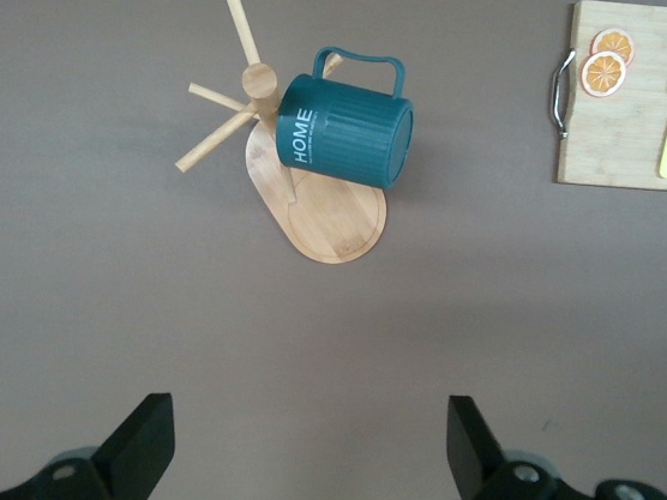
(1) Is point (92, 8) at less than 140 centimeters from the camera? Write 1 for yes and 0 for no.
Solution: 1
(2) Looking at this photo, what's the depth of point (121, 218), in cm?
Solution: approx. 60.7 centimeters
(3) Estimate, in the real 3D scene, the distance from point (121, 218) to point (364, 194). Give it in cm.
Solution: approx. 31.8 centimeters
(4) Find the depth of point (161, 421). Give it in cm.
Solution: approx. 14.4 centimeters
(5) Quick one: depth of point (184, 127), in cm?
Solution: approx. 60.0 centimeters
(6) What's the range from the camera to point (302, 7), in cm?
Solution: approx. 59.4 centimeters
